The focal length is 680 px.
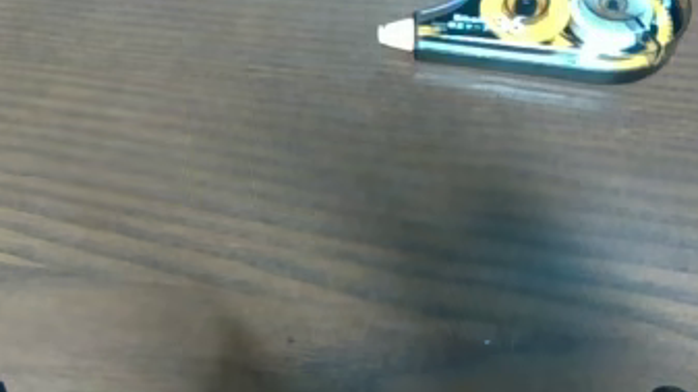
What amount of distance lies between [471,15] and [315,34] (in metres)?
0.06

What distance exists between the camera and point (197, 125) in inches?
9.98

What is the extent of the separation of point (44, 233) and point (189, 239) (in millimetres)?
54

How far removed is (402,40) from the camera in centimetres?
25.9

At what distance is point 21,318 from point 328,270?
10.2 cm

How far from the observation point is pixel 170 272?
222 mm

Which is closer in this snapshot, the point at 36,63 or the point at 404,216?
the point at 404,216

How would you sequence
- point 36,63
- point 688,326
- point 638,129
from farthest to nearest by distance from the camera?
point 36,63 → point 638,129 → point 688,326

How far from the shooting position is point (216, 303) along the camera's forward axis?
214mm

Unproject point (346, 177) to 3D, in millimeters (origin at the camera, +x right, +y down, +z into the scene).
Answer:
(-1, -7, 235)

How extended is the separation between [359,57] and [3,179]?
144 millimetres

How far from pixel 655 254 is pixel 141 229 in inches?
6.60

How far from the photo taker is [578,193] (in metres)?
0.22

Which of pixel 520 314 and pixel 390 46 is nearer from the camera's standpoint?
pixel 520 314

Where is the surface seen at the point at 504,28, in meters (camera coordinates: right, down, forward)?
(0.056, -0.061, 0.245)

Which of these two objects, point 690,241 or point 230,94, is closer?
point 690,241

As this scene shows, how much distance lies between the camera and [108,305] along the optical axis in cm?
21.7

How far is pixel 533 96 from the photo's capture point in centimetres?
24.7

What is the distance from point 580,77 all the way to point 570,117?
1.9 centimetres

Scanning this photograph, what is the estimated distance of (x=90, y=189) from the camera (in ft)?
0.79

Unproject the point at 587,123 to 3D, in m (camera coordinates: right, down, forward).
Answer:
(0.083, -0.026, 0.239)

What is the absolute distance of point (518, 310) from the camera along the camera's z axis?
0.20 metres

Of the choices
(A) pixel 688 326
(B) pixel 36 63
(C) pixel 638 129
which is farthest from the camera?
(B) pixel 36 63
